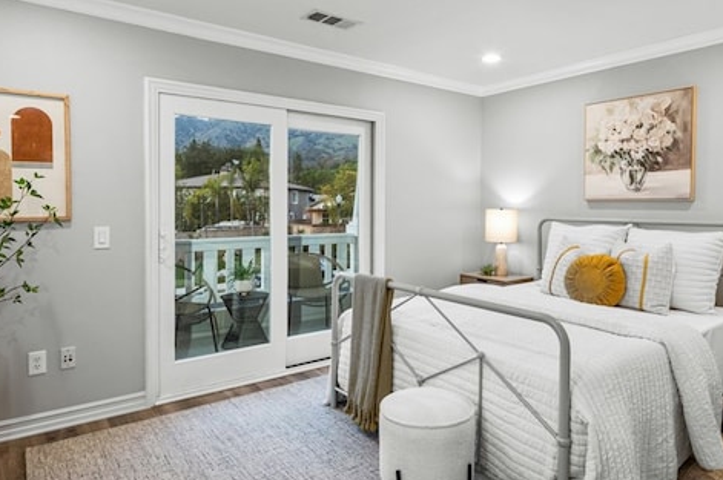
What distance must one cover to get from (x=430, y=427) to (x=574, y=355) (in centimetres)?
68

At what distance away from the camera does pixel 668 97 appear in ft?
11.8

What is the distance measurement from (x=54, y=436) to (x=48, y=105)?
189 cm

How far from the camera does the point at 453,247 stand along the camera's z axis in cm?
496

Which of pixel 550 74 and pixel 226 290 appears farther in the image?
pixel 550 74

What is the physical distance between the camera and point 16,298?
9.49ft

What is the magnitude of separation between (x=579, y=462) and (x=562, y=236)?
2194 millimetres

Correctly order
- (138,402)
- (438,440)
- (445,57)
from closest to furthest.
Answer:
(438,440)
(138,402)
(445,57)

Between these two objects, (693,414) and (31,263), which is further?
(31,263)

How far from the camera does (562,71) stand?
4.26 meters

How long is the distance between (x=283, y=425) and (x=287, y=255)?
1360 mm

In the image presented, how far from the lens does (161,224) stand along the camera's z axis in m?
3.37

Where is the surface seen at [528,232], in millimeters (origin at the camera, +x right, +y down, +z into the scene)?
(1568, -75, 4688)

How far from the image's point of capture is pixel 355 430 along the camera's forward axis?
293cm

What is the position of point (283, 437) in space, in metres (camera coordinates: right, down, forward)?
(-0.43, 1.10, 2.88)

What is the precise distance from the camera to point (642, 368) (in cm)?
216

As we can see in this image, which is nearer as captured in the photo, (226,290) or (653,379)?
(653,379)

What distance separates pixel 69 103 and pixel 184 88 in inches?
26.6

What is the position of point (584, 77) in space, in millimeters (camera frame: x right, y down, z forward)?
(1876, -1372, 4166)

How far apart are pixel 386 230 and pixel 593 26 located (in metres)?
2.22

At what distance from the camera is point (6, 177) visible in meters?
2.87

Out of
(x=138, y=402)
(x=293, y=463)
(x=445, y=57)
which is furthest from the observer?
(x=445, y=57)

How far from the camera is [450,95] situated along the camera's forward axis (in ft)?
15.9
